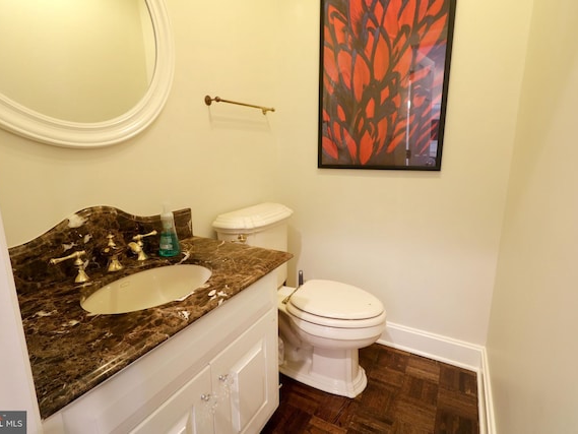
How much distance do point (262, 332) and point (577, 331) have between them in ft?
2.80

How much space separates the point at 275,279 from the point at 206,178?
0.65 metres

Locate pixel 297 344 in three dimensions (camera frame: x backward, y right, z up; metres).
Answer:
(-1.61, 0.04, -0.69)

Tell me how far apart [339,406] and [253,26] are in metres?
2.04

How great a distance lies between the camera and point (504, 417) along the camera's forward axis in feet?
3.54

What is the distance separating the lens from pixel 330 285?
5.34ft

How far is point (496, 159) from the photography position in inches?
58.0

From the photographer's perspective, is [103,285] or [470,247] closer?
[103,285]

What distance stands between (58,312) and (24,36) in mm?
788

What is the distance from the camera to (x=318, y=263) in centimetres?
205

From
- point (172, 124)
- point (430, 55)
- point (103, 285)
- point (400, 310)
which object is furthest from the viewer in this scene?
point (400, 310)

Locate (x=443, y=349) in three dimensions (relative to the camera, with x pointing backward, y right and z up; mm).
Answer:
(-1750, 892, -766)

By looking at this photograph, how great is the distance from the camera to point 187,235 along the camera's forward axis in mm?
1352

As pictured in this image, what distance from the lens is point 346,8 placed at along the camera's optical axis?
165 centimetres

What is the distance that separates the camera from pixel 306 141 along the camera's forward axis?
1.92 metres

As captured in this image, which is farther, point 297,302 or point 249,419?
point 297,302

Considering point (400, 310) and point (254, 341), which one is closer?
point (254, 341)

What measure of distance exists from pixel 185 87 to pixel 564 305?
1.45 m

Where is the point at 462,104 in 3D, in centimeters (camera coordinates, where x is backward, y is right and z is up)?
(-150, 86, 56)

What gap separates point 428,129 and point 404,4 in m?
0.64

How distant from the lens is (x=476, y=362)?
167 cm

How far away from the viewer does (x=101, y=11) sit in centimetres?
100

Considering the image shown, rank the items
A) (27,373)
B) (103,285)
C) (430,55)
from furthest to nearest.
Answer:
(430,55) → (103,285) → (27,373)
